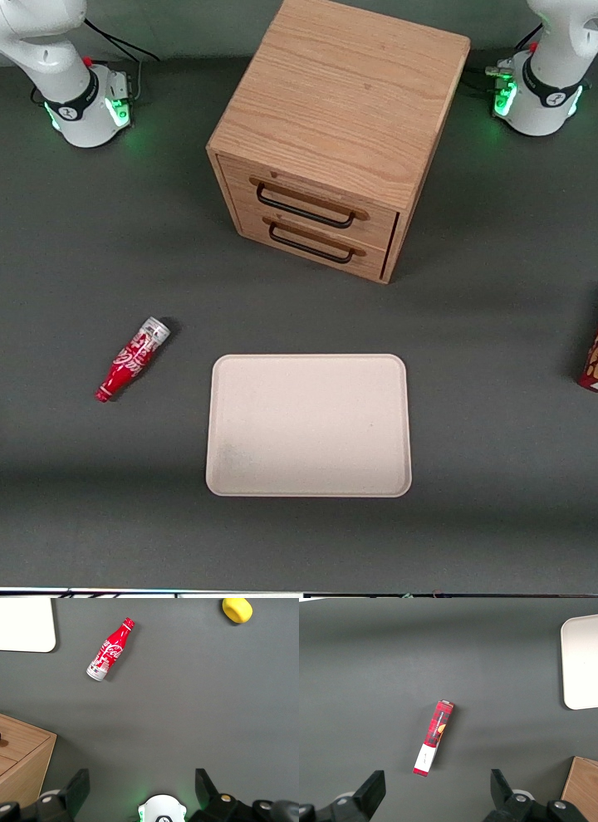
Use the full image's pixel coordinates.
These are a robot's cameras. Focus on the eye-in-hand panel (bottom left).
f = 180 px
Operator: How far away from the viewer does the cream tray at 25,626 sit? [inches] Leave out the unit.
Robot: 19.6
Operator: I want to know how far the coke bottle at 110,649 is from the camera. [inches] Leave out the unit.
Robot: 18.7
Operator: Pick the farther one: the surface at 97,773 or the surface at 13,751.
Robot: surface at 97,773
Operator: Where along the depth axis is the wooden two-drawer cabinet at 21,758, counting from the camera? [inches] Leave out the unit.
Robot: 17.5
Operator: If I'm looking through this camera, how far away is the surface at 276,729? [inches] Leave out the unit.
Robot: 24.1
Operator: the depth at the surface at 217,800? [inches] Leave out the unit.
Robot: 3.7
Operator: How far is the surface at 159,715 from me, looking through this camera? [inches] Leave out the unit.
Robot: 23.2
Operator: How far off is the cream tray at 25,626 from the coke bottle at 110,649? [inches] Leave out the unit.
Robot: 10.0
